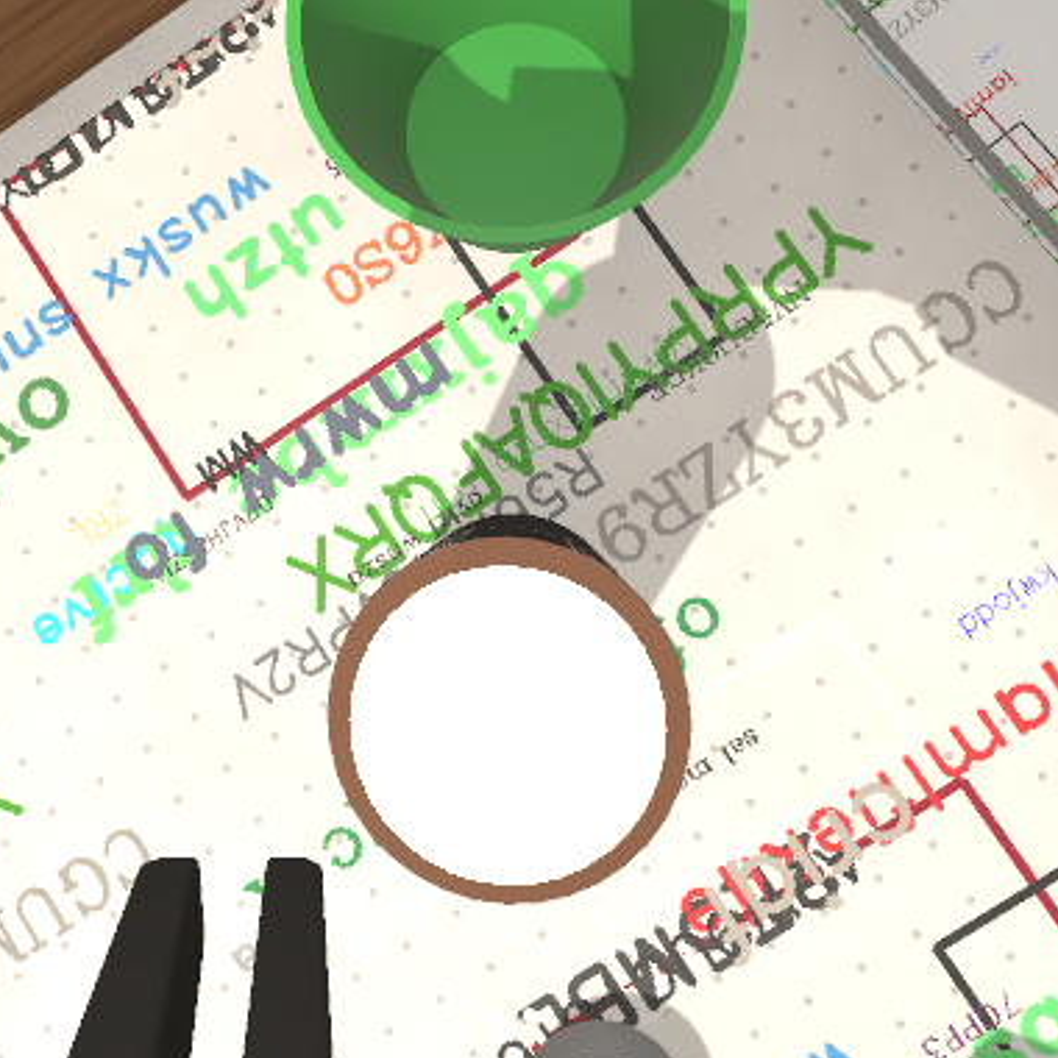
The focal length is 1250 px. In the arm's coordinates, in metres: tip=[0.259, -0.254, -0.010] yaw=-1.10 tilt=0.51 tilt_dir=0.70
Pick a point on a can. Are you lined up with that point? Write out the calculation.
Can: at (510, 714)
Where the gripper would land: (375, 695)
Error right in the image ≈ 0.020 m
Error up in the image ≈ -0.002 m
Image right, in the arm's axes = (cos(yaw), sin(yaw)) = (cos(-1.10), sin(-1.10)) = (0.454, -0.891)
Image up, in the arm's axes = (-sin(yaw), cos(yaw)) = (0.891, 0.454)
Move = error right * image right + error up * image up = 0.020 * (0.454, -0.891) + (-0.002) * (0.891, 0.454) = (0.007, -0.019) m
New position = tip + move = (0.259, -0.254) + (0.007, -0.019) = (0.266, -0.273) m
Length of the move = sqrt(0.007^2 + (-0.019)^2) = 0.02025 m
Lined up (within 0.02 m)? 0.02025 >= 0.02, so no
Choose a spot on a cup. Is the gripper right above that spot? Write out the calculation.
Cup: at (516, 20)
Where the gripper would land: (375, 695)
Error right in the image ≈ 0.021 m
Error up in the image ≈ 0.147 m
Image right, in the arm's axes = (cos(yaw), sin(yaw)) = (cos(-1.10), sin(-1.10)) = (0.454, -0.891)
Image up, in the arm's axes = (-sin(yaw), cos(yaw)) = (0.891, 0.454)
Move = error right * image right + error up * image up = 0.021 * (0.454, -0.891) + 0.147 * (0.891, 0.454) = (0.141, 0.048) m
New position = tip + move = (0.259, -0.254) + (0.141, 0.048) = (0.400, -0.206) m
Length of the move = sqrt(0.141^2 + 0.048^2) = 0.149 m
Lined up (within 0.02 m)? 0.149 >= 0.02, so no
